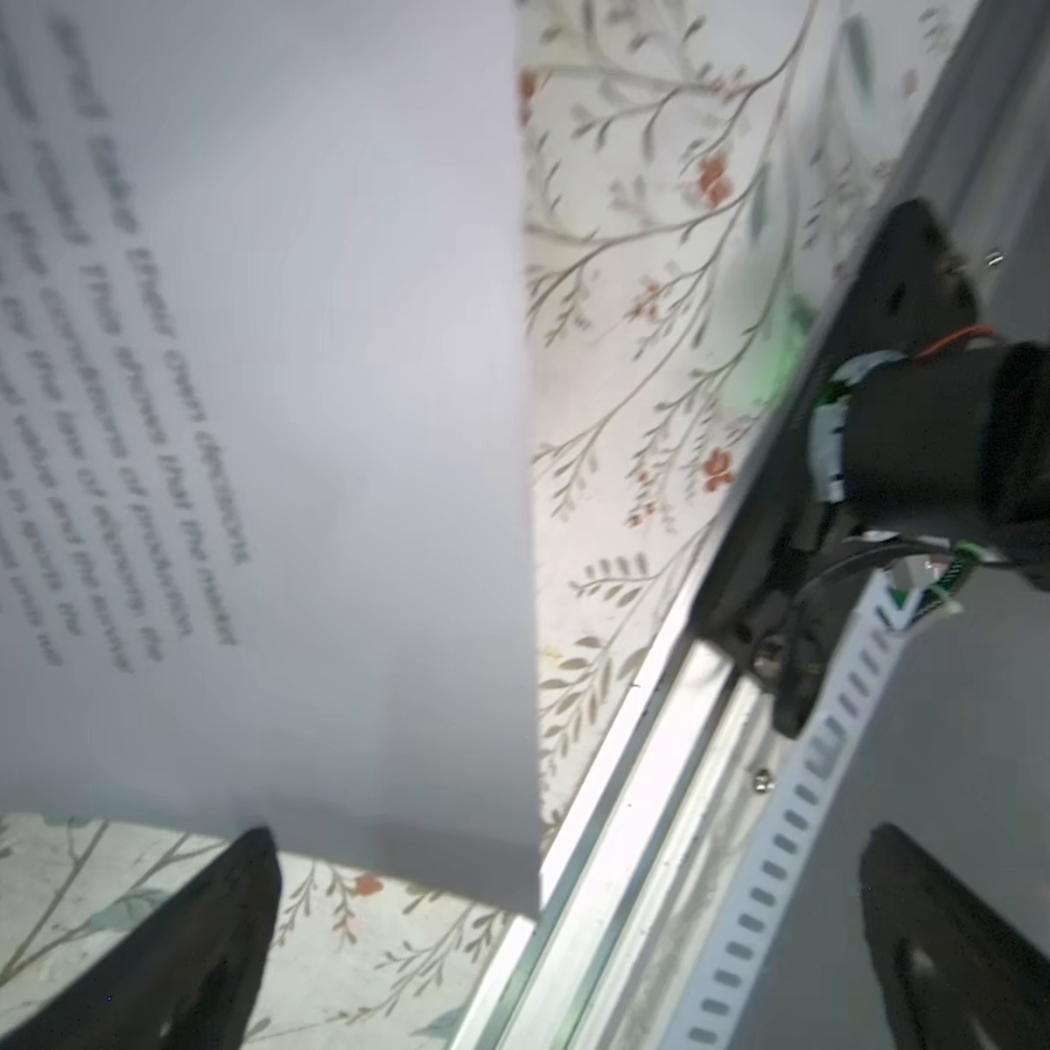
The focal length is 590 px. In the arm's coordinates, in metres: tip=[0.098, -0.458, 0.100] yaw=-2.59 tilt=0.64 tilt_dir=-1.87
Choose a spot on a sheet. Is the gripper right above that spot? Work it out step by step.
Sheet: at (133, 552)
Spot straight below the gripper: (417, 701)
Error right in the picture ≈ -0.055 m
Error up in the picture ≈ 0.050 m
Picture right, in the arm's axes = (cos(yaw), sin(yaw)) = (cos(-2.59), sin(-2.59)) = (-0.852, -0.524)
Picture up, in the arm's axes = (-sin(yaw), cos(yaw)) = (0.524, -0.852)
Move = error right × picture right + error up × picture up = -0.055 × (-0.852, -0.524) + 0.050 × (0.524, -0.852) = (0.073, -0.014) m
Goal = tip + move = (0.098, -0.458) + (0.073, -0.014) = (0.171, -0.472) m
Length of the move = √(0.073² + (-0.014)²) = 0.074 m
Lined up (within 0.02 m)? 0.074 ≥ 0.02, so no
